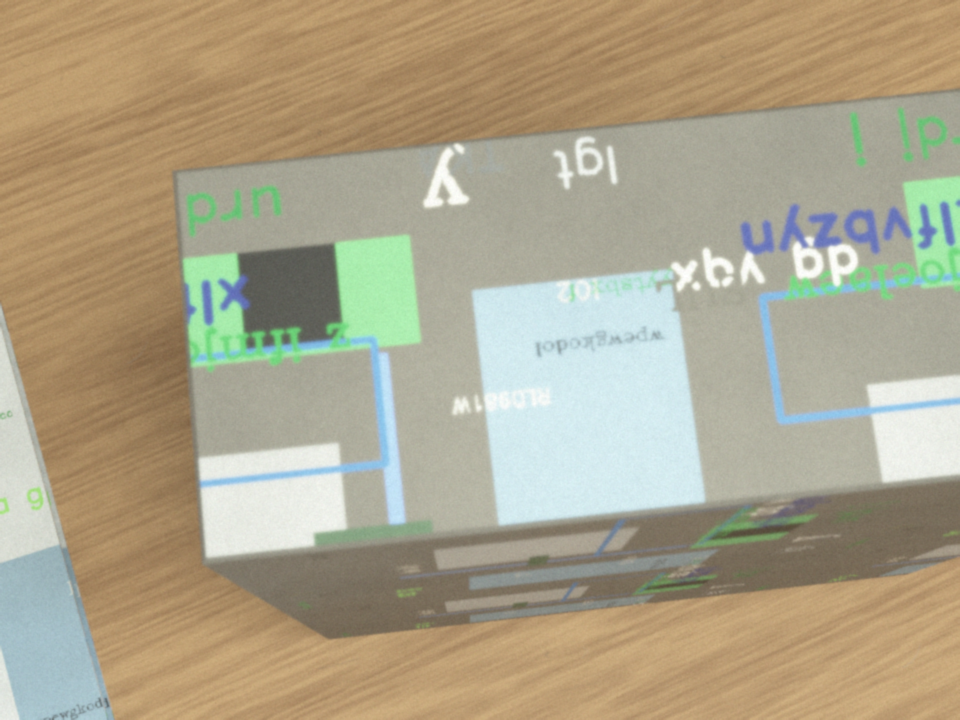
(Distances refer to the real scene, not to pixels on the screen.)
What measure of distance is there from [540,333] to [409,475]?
2.8 centimetres

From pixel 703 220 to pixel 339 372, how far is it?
0.189 feet

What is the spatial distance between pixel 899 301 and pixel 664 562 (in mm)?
95

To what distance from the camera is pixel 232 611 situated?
445mm

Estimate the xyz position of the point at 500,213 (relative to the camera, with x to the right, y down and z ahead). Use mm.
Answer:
(3, -21, 244)

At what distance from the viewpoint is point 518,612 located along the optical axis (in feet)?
1.376

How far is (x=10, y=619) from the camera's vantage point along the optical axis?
0.435m

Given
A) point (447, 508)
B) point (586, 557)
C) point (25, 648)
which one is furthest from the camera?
point (25, 648)

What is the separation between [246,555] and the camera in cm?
23.4

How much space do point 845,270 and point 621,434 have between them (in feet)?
0.135

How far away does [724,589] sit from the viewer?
16.61 inches

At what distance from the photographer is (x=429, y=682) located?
0.441 metres

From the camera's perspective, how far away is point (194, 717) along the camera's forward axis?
1.439ft

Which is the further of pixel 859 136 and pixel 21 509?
pixel 21 509

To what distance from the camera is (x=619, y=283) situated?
0.242 meters

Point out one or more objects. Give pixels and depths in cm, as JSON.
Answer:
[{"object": "box", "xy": [578, 364], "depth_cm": 24.0}]

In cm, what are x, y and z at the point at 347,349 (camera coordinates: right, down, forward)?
(-1.9, -0.2, 24.0)

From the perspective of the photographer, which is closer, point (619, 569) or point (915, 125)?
point (915, 125)
